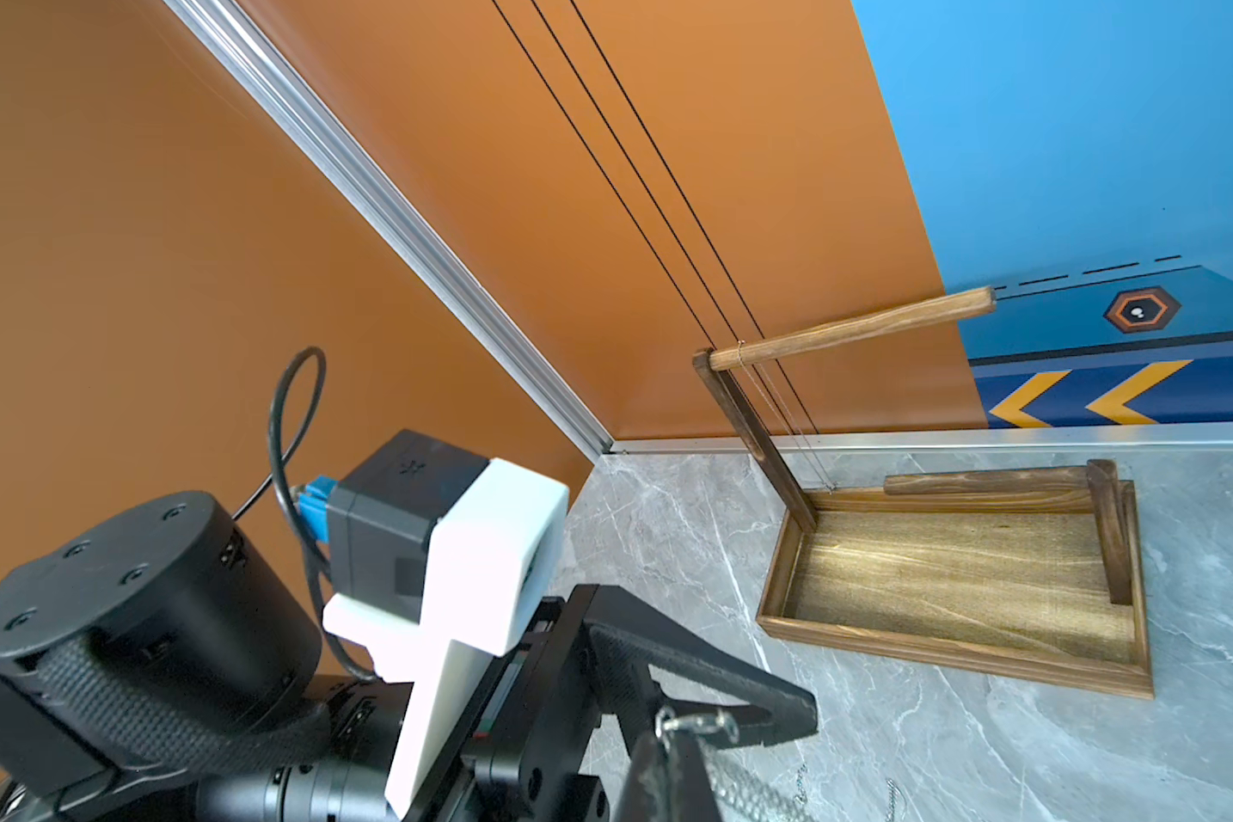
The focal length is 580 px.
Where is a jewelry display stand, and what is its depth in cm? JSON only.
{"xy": [949, 650], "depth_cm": 46.4}
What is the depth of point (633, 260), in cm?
67.5
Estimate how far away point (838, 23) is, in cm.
40.8
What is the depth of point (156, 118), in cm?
61.6
